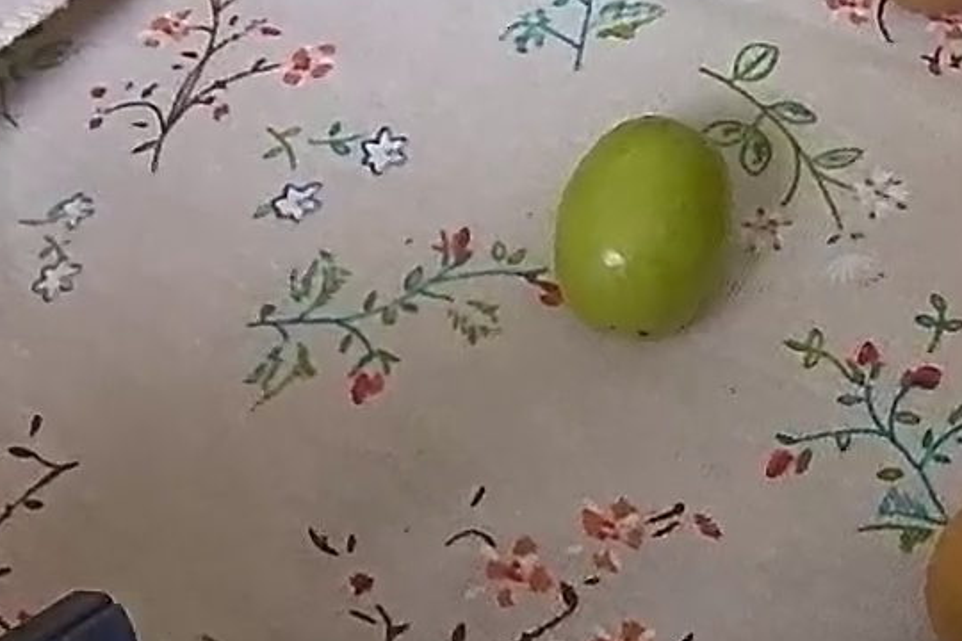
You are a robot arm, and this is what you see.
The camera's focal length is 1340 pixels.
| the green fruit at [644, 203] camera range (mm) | 205 |
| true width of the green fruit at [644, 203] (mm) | 27 |
